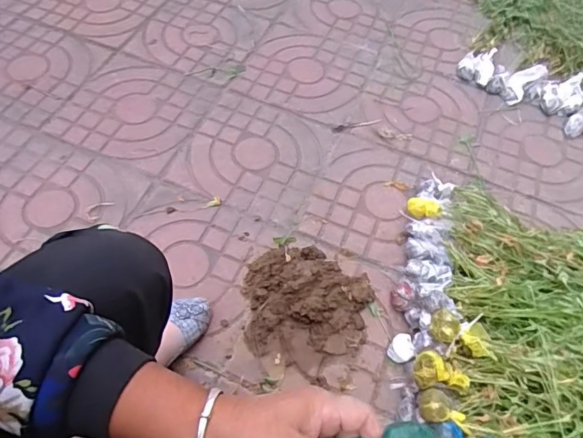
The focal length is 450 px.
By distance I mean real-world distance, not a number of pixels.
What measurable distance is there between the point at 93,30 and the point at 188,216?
595mm

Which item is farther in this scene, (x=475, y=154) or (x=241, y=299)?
(x=475, y=154)

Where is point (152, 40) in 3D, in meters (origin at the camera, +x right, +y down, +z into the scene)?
(-0.353, -0.454, 1.132)

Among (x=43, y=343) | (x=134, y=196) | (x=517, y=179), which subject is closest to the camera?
(x=43, y=343)

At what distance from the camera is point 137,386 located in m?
0.29

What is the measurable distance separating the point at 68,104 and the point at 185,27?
37.1 centimetres

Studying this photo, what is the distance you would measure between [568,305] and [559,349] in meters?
0.08

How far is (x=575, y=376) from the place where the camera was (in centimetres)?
70.8

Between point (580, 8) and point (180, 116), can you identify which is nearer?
point (180, 116)

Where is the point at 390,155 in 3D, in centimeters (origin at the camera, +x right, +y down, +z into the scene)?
(22.6, -14.4, 101.6)

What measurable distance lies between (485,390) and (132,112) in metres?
0.89

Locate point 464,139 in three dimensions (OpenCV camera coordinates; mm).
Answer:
(411, -189, 1057)

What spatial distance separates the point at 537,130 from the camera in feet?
3.57

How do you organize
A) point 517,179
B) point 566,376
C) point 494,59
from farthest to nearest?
point 494,59 → point 517,179 → point 566,376

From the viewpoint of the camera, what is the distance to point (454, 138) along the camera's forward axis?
41.63 inches

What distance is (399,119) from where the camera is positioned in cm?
107.6

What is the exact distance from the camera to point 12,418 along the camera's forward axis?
27.7cm

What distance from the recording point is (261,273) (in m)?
0.83

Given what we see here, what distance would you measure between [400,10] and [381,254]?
80.1 centimetres

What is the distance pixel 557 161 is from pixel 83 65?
1.14 meters

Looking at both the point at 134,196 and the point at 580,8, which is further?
the point at 580,8

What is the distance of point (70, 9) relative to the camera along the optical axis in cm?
113.8

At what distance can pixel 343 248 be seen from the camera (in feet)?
2.90
